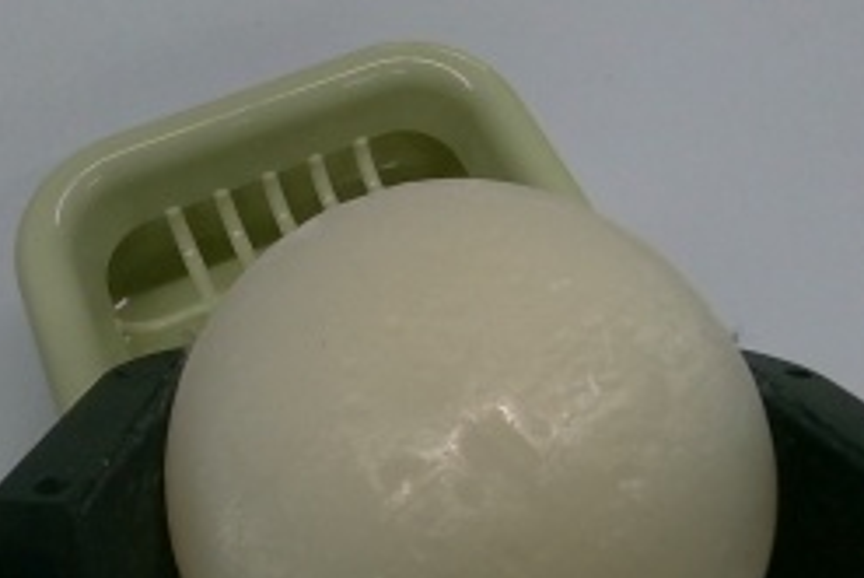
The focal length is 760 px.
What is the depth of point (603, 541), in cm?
6.7
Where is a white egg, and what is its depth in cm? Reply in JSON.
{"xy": [470, 467], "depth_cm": 6.7}
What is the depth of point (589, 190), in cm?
15.8
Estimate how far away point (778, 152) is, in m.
0.16
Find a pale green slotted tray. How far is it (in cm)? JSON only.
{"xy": [155, 211], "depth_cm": 12.7}
